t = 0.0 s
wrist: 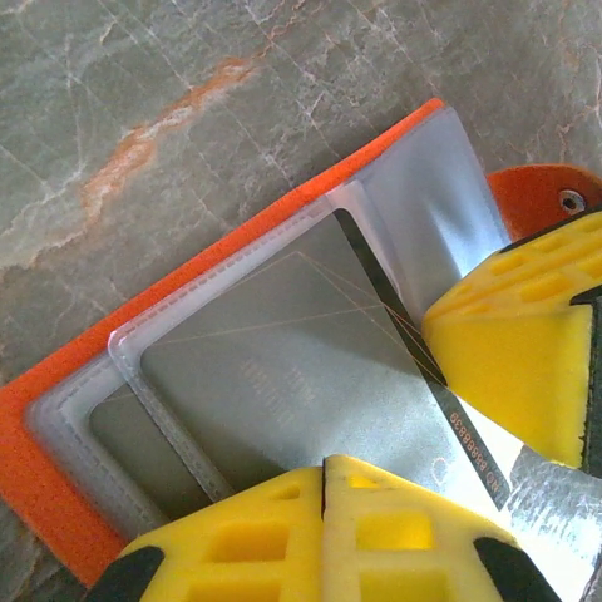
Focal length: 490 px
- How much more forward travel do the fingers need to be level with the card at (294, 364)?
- 0.5 inches
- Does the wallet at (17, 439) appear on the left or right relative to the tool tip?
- left
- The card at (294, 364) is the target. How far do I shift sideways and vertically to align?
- left: 0.3 inches and up: 0.7 inches
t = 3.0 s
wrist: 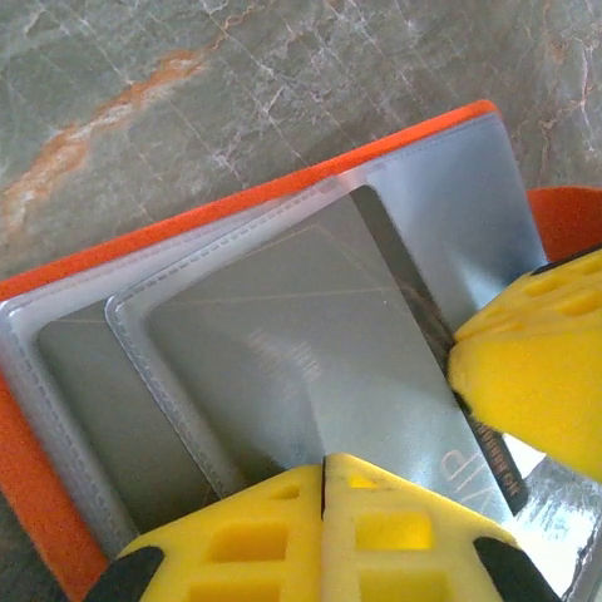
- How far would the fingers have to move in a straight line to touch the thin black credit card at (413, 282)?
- 1.9 inches
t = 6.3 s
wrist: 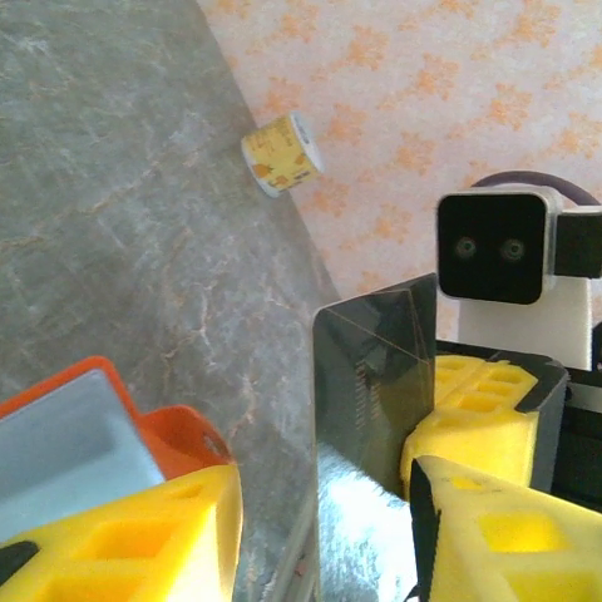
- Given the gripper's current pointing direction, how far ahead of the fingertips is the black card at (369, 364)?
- 0.6 inches
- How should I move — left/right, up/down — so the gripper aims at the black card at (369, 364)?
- right: 0.3 inches and up: 0.7 inches
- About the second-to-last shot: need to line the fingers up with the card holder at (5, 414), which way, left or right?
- left
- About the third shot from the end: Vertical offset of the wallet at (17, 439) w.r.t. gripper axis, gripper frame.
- up: 0.8 inches
